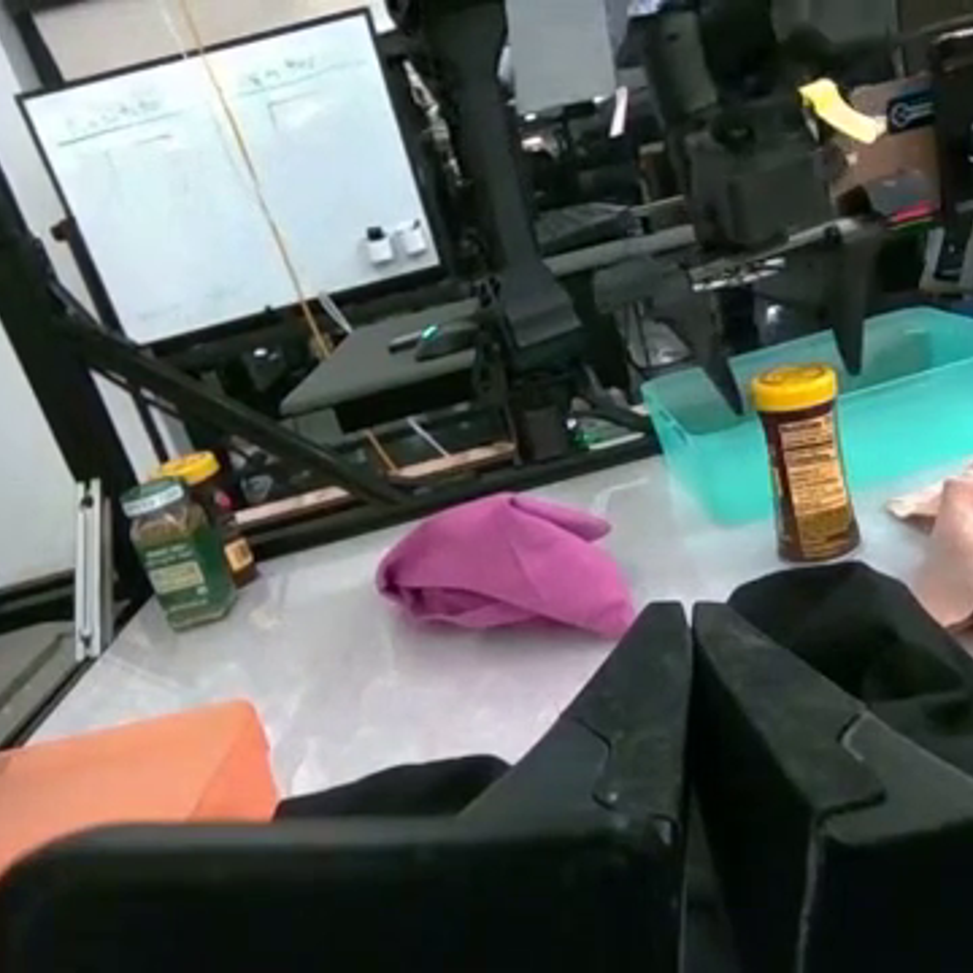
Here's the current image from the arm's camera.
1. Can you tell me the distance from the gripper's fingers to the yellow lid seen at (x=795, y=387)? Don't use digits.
Thirty-six centimetres.
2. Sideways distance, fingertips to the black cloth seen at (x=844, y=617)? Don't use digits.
Eight centimetres to the right.
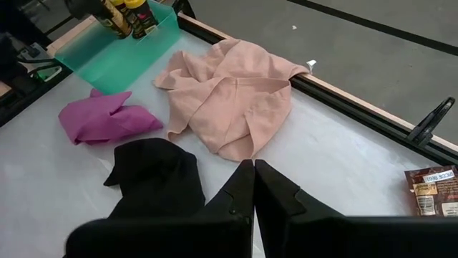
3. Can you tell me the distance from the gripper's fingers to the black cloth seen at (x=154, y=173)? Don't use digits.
Twenty-nine centimetres.
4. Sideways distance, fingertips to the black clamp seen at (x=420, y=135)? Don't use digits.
Twenty-six centimetres to the right.
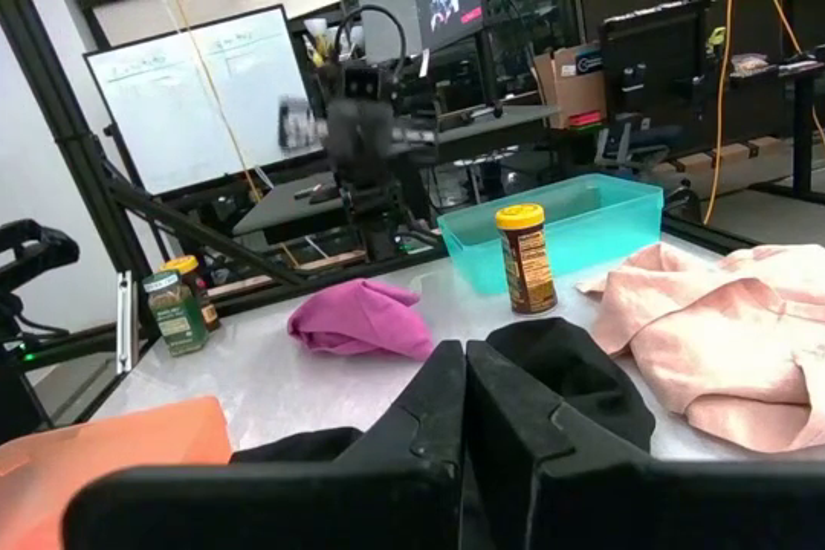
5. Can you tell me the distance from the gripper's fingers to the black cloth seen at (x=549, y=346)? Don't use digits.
Twenty-five centimetres.
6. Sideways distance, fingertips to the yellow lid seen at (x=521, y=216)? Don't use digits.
Nine centimetres to the right.
